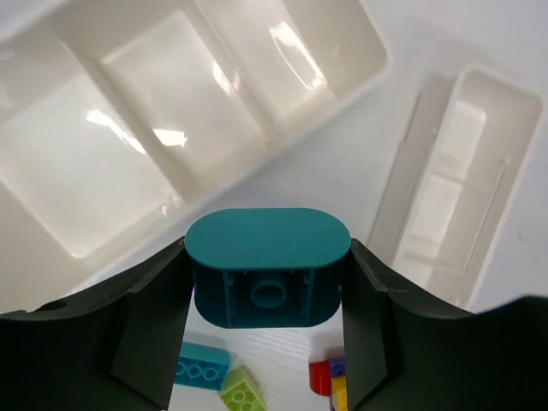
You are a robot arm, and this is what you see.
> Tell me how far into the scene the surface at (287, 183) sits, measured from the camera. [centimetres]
The surface at (287, 183) sits about 32.4 cm away.
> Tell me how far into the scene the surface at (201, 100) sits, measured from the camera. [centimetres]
The surface at (201, 100) sits about 29.1 cm away.
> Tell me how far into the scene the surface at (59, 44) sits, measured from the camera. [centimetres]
The surface at (59, 44) sits about 22.4 cm away.
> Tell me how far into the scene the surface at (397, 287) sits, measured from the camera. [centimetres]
The surface at (397, 287) sits about 9.0 cm away.
